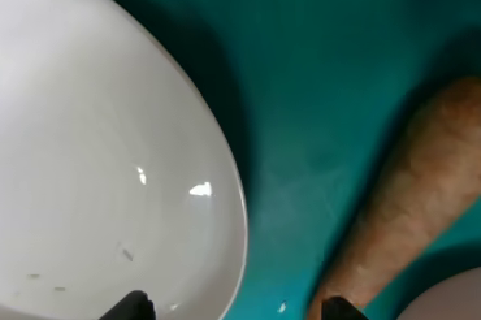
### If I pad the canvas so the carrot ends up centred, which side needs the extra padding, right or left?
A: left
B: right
B

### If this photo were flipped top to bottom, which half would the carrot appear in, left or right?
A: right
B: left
A

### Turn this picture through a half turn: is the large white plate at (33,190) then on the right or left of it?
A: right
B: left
A

